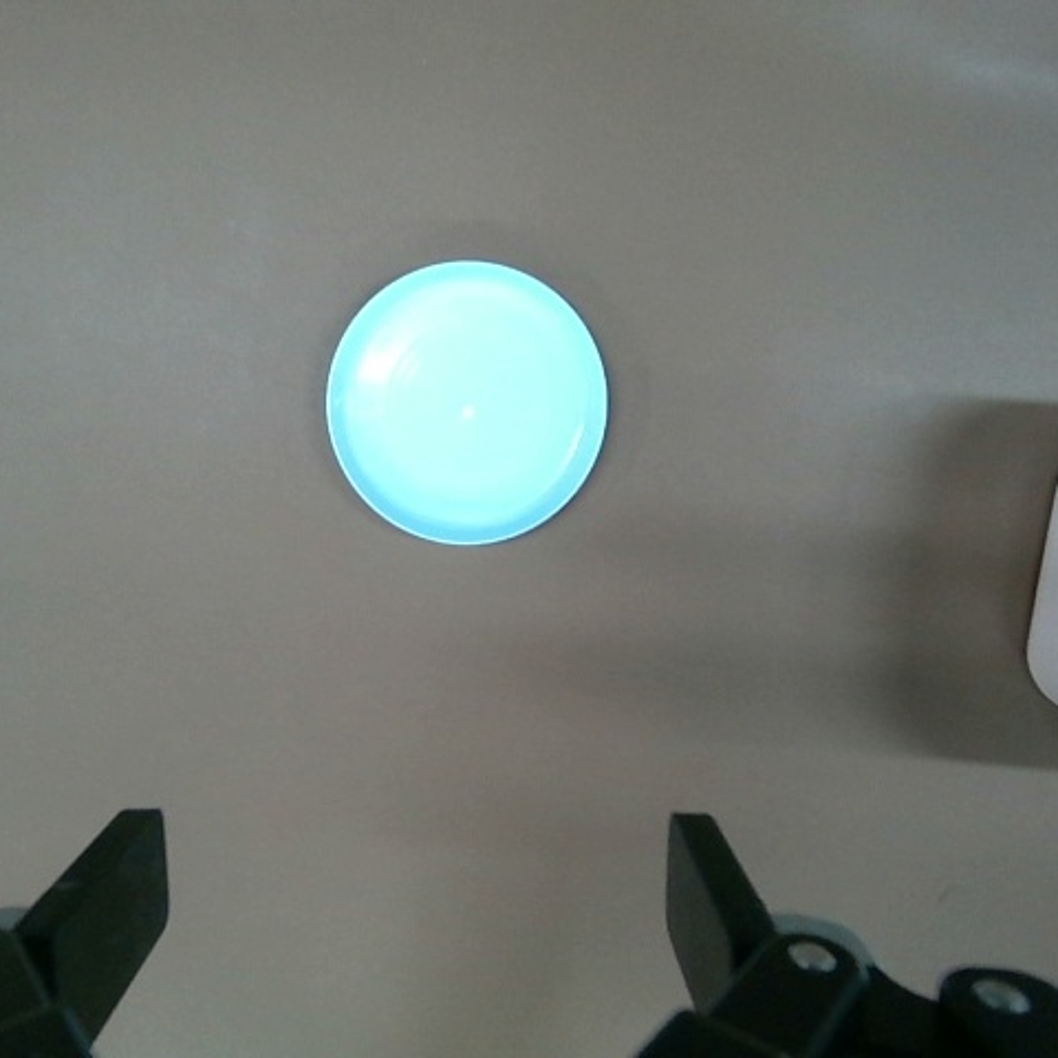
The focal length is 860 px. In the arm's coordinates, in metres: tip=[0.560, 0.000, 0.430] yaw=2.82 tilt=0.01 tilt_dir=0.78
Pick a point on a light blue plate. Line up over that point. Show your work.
Light blue plate: pixel (466, 391)
Going straight down, the gripper lands at: (459, 566)
Gap right in the image ~ 0.008 m
Gap up in the image ~ 0.120 m
Image right, in the arm's axes = (cos(yaw), sin(yaw)) = (cos(2.82), sin(2.82)) = (-0.949, 0.316)
Image up, in the arm's axes = (-sin(yaw), cos(yaw)) = (-0.316, -0.949)
Move = gap right * image right + gap up * image up = 0.008 * (-0.949, 0.316) + 0.120 * (-0.316, -0.949) = (-0.046, -0.111) m
New position = tip + move = (0.560, 0.000) + (-0.046, -0.111) = (0.514, -0.111) m
Length of the move = sqrt((-0.046)**2 + (-0.111)**2) = 0.120 m
Lined up before moving (within 0.02 m)? 0.120 >= 0.02, so no
